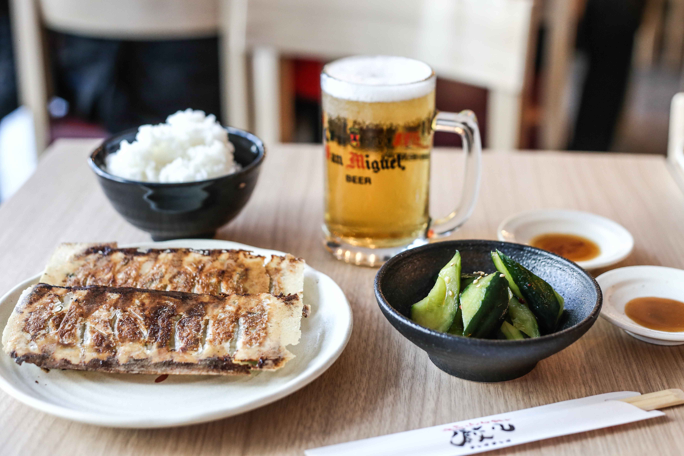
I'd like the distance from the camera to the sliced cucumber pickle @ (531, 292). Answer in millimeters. Around 537 millimeters.
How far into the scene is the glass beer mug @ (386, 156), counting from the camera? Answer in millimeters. Around 636 millimeters.
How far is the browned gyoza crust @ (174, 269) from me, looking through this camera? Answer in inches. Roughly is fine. Around 23 inches.
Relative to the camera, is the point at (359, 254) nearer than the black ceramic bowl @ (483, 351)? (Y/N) N.
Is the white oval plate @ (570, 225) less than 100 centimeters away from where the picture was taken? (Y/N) Y.
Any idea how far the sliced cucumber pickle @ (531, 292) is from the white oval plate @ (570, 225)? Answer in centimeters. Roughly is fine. Around 18 centimeters.
